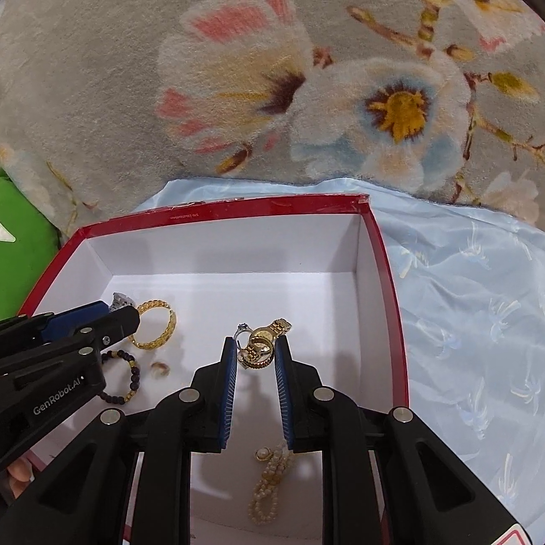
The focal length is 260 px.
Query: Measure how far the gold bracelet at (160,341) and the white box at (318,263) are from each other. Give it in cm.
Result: 17.2 cm
